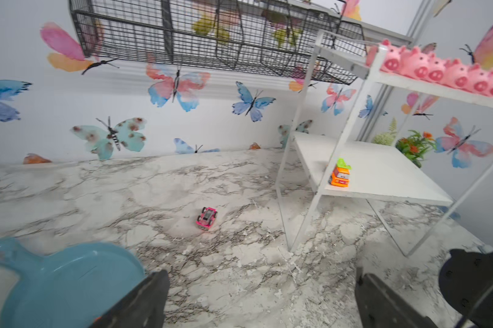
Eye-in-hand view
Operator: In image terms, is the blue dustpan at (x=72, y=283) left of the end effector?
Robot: Yep.
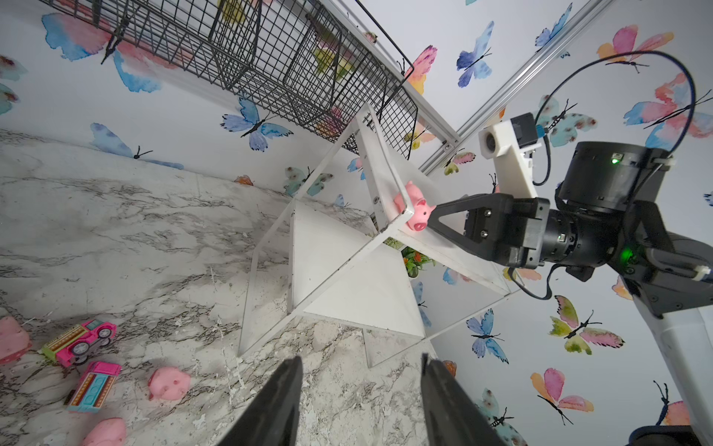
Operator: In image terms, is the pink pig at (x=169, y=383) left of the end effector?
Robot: Yep.
